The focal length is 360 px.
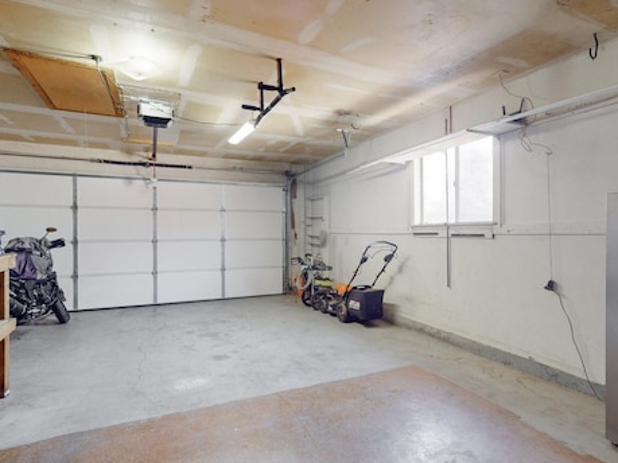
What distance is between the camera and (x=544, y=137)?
10.5 ft

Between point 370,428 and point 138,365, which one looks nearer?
point 370,428

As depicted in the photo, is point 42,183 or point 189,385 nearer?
point 189,385

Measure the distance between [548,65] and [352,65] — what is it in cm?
170

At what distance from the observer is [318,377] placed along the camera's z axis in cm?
325

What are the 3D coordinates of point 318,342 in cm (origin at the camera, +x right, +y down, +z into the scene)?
(12, 132, 431)

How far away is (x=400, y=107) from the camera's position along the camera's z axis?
418 centimetres

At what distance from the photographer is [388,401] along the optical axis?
2.74 meters

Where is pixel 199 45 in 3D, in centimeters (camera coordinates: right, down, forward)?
(-84, -145, 286)

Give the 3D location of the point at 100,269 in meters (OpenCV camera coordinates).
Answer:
(-3.67, 0.68, 6.55)

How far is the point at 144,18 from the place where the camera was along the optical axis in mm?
2522

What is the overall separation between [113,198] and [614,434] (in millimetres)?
7225

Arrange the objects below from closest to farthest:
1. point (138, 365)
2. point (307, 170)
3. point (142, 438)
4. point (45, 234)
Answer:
1. point (142, 438)
2. point (138, 365)
3. point (45, 234)
4. point (307, 170)

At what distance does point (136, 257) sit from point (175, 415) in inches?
189

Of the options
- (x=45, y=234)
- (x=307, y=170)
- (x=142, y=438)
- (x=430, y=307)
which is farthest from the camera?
(x=307, y=170)

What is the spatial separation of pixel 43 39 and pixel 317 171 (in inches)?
204

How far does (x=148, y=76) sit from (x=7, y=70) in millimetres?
1270

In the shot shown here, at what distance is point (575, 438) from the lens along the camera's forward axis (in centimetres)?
222

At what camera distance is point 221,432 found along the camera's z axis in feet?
7.75

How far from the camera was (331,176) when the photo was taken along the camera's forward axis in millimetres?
6816

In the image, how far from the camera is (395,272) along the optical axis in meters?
5.23

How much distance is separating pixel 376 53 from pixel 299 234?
537 centimetres

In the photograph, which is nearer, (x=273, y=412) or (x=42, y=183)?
(x=273, y=412)
